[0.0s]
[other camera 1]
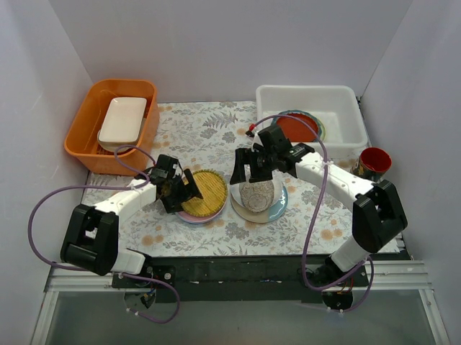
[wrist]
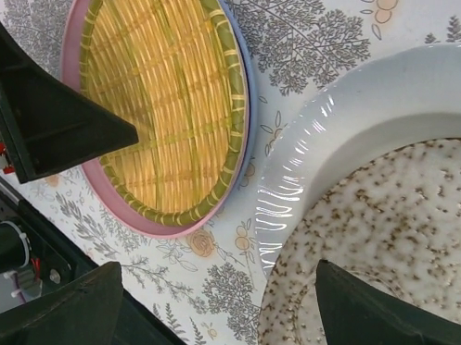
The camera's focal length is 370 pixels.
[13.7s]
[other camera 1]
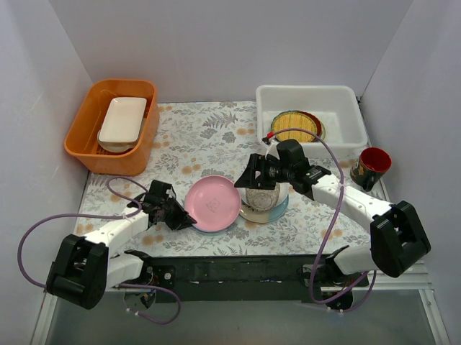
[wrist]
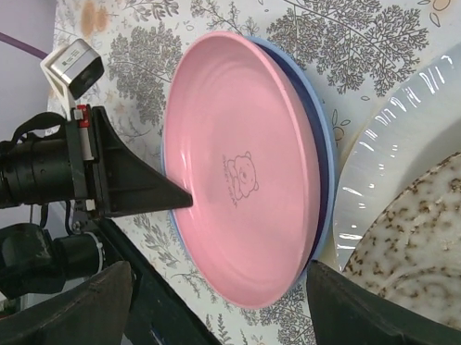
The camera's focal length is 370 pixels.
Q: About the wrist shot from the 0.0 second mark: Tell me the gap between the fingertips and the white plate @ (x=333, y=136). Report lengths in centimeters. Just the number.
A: 9.8
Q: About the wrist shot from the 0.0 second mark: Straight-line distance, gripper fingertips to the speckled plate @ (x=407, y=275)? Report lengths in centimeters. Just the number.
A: 10.8
